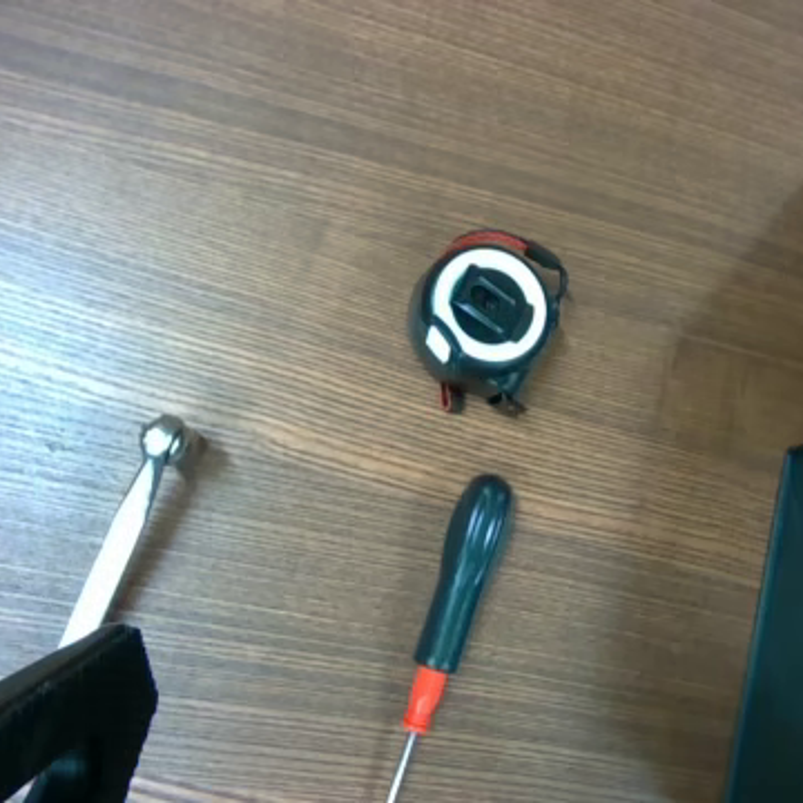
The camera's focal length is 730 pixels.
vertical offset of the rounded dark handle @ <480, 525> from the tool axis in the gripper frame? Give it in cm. down 9.1
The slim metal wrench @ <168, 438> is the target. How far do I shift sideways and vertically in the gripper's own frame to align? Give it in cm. left 11.1, down 4.6
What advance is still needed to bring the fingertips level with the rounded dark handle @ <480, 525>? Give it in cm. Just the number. 15.8
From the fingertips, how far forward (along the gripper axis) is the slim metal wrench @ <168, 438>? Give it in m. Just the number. 0.143
